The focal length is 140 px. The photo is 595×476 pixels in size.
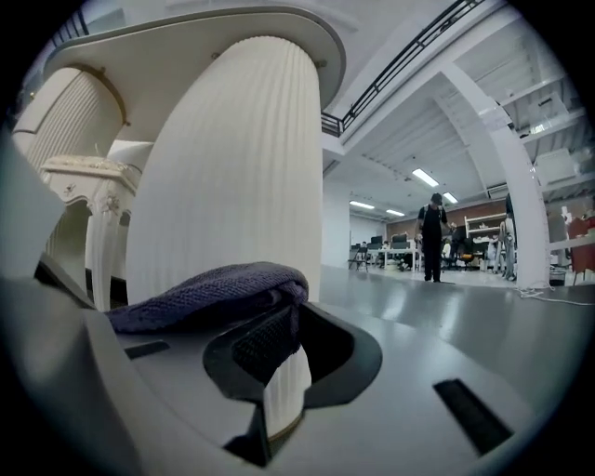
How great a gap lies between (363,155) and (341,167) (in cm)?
62.9

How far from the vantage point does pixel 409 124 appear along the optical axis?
1773 millimetres

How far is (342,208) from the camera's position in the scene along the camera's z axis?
14.038 ft

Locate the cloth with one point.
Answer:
[213, 291]

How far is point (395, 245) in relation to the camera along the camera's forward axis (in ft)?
15.325

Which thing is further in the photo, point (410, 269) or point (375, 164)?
point (410, 269)

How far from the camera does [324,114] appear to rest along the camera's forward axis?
2.962 meters

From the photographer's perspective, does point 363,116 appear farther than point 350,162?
No

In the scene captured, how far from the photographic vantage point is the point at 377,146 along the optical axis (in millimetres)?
2588

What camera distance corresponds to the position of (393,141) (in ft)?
7.644

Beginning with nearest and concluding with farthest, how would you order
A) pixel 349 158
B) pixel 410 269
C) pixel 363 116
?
pixel 363 116, pixel 349 158, pixel 410 269

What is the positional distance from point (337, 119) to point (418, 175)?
2.558 metres

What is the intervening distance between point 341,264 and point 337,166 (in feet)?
9.012

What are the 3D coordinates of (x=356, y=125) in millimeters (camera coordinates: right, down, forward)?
(1133, -2107, 2192)

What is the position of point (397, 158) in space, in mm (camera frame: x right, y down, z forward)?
(2494, -1915, 2822)

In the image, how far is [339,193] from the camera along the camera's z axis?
431.4cm

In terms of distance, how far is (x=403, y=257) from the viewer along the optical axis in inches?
191.77

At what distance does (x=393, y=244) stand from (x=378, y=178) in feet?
8.606
